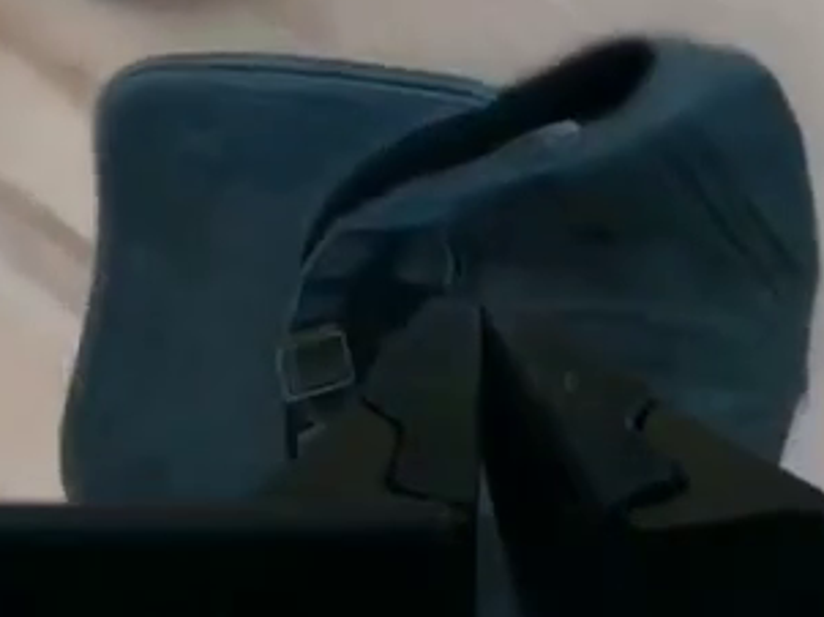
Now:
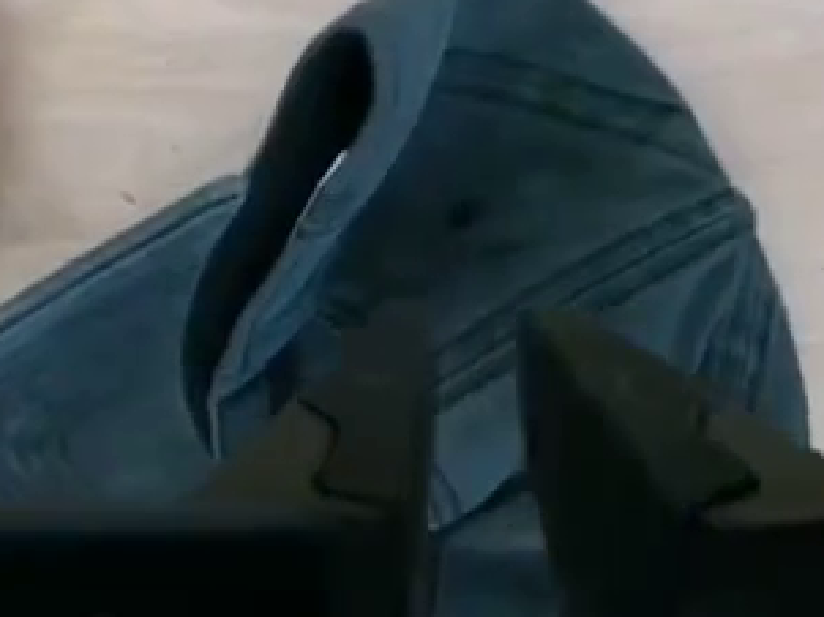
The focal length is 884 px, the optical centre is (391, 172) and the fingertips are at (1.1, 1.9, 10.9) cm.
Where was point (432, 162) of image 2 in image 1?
[602, 183]
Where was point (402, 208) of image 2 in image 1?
[560, 199]
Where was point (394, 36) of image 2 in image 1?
[666, 77]
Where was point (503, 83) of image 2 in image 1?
[697, 169]
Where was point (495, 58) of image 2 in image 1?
[705, 148]
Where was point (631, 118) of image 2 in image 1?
[768, 257]
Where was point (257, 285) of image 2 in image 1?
[435, 168]
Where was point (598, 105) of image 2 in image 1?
[752, 233]
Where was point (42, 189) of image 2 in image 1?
out of view
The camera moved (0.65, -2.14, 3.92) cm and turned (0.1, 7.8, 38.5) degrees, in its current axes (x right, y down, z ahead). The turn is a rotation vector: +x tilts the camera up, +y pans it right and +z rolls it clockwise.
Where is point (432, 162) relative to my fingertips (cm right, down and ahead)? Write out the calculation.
In image 1: (602, 183)
Lens distortion: small
Without the rotation = (602, 183) rotated by (-0.1, -7.8, -38.5) degrees = (449, 92)
Parallax in y = 92 - 162 = -70 px
Pixels from centre = 92 - 172 = -80 px
Depth = (focal length * move down - pixels from centre * move ahead) / parallax = (884 * (-2.14) - (-80) * 3.92) / (-70) = (-1891.76 - (-313.6)) / (-70) = -1578.16 / (-70) = 22.5 cm
Right of the camera = (x - centre x) * depth / focal length = (432 - 391) * 22.5 / 884 = 1.0 cm
Down from the camera = (y - centre y) * depth / focal length = (162 - 172) * 22.5 / 884 = -0.3 cm
Offset = (right, down, depth) - fingertips = (1.0, -0.3, 22.5) - (1.1, 1.9, 10.9) = (-0.1, -2.2, 11.6) cm
Between the fingers? no
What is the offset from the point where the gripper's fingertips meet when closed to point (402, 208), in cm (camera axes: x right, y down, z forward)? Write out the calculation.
In image 1: (560, 199)
Lens distortion: small
Without the rotation = (560, 199) rotated by (-0.1, -7.8, -38.5) degrees = (427, 129)
Parallax in y = 129 - 208 = -79 px
Pixels from centre = 129 - 172 = -43 px
Depth = (focal length * move down - pixels from centre * move ahead) / parallax = (884 * (-2.14) - (-43) * 3.92) / (-79) = (-1891.76 - (-168.56)) / (-79) = -1723.2 / (-79) = 21.8 cm
Right of the camera = (x - centre x) * depth / focal length = (402 - 391) * 21.8 / 884 = 0.3 cm
Down from the camera = (y - centre y) * depth / focal length = (208 - 172) * 21.8 / 884 = 0.9 cm
Offset = (right, down, depth) - fingertips = (0.3, 0.9, 21.8) - (1.1, 1.9, 10.9) = (-0.8, -1.0, 10.9) cm
Between the fingers? no
